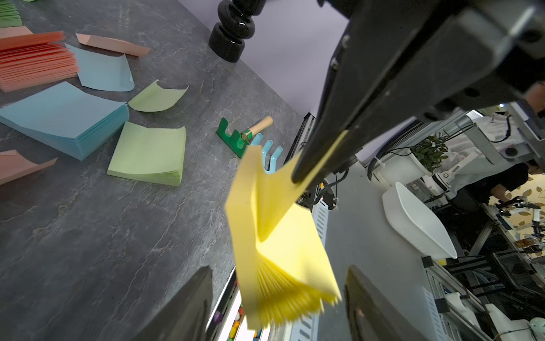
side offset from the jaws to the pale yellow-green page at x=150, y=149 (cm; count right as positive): -16
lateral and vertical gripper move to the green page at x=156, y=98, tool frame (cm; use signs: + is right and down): (-19, -4)
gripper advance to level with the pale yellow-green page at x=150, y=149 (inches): 7
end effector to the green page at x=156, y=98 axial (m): 0.26
